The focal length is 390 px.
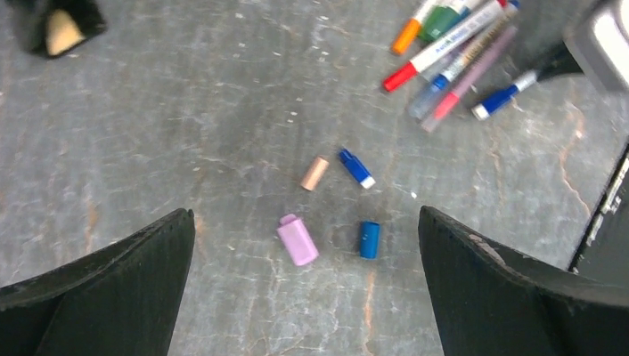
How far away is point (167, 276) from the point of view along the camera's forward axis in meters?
0.12

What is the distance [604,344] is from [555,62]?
307 millimetres

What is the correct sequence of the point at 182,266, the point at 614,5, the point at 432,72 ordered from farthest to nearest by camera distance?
the point at 432,72 > the point at 614,5 > the point at 182,266

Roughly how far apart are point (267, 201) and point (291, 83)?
0.11m

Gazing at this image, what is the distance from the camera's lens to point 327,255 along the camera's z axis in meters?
0.36

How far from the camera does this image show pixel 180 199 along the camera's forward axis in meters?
0.35

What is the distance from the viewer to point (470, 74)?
1.107 ft

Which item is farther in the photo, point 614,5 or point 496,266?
point 614,5

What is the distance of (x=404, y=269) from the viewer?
1.180 ft

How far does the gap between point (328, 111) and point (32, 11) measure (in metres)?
0.24

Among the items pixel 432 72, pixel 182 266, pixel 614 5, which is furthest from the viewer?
pixel 432 72

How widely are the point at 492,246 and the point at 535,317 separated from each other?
0.03 meters

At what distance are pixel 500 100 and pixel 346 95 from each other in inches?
5.31

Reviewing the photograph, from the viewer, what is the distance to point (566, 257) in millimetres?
360

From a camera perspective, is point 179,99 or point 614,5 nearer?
point 614,5

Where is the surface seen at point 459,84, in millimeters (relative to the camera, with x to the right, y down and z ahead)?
(128, -83, 339)

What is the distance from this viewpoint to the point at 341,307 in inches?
14.24

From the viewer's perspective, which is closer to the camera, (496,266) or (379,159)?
(496,266)

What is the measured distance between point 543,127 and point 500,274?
32.0 centimetres

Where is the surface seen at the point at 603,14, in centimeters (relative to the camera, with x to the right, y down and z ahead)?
(13.1, -7.4, 17.2)

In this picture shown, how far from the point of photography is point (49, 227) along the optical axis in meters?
0.35

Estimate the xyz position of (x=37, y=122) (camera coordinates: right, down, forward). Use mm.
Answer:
(-254, -51, 346)

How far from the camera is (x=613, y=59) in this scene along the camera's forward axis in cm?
17.5
